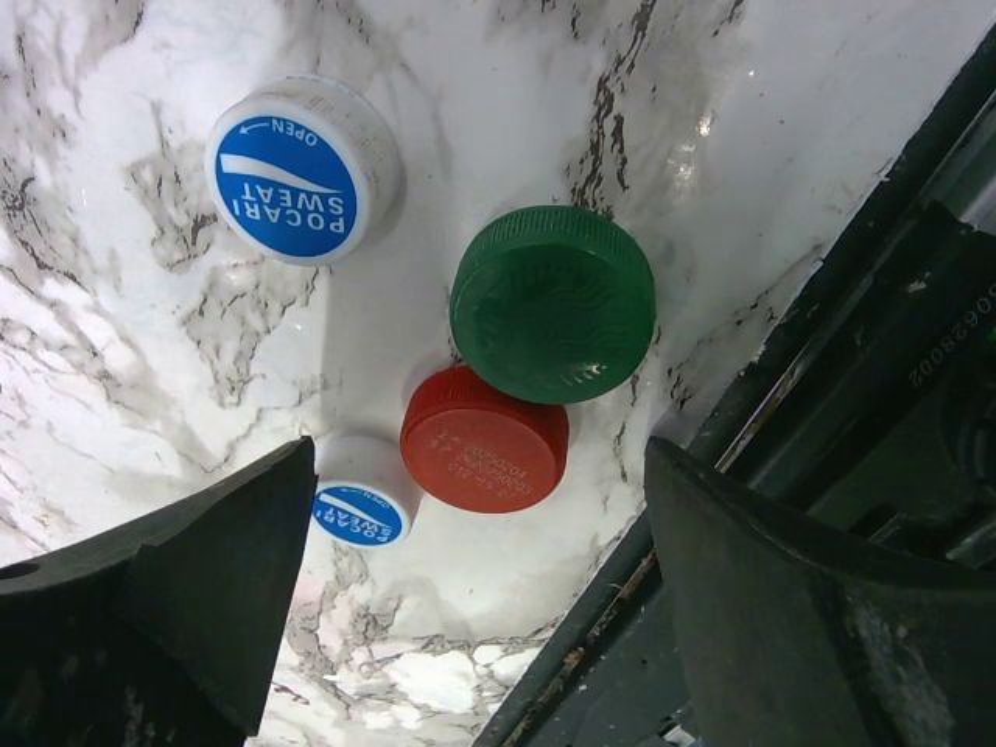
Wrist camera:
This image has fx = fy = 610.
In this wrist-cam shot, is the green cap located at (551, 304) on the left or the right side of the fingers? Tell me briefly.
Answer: right
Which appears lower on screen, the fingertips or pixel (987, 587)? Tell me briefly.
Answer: In the photo, pixel (987, 587) appears lower than the fingertips.
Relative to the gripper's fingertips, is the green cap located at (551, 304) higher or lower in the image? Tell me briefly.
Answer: The green cap located at (551, 304) is higher in the image.
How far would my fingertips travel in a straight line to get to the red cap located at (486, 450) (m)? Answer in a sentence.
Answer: I'd put it at 0.009 metres.
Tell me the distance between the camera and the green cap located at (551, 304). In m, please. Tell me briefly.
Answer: Close to 0.113 metres.
